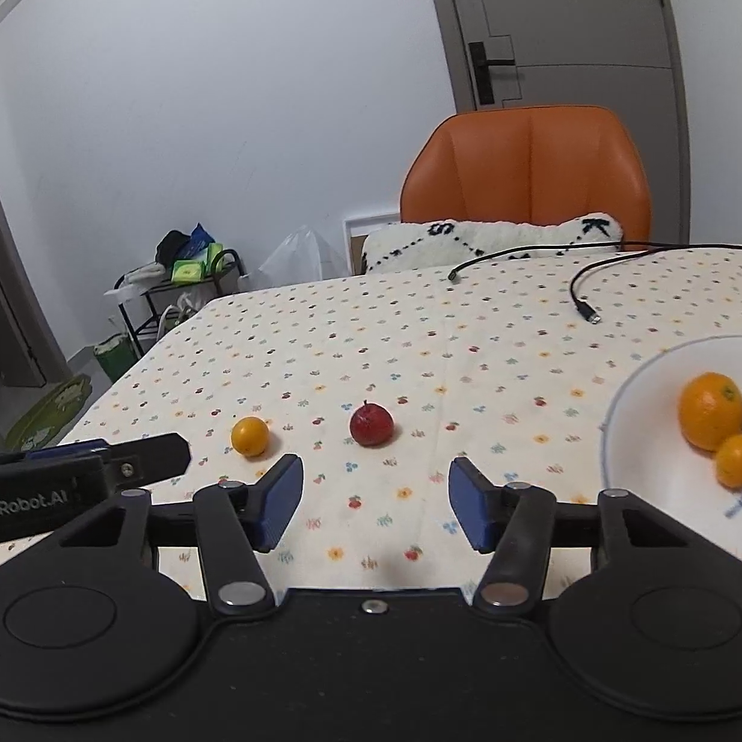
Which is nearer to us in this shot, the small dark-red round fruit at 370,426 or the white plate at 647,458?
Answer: the white plate
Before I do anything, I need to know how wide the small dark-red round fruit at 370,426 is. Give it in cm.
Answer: ~2.5 cm
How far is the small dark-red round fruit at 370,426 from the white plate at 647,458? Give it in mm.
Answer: ~151 mm
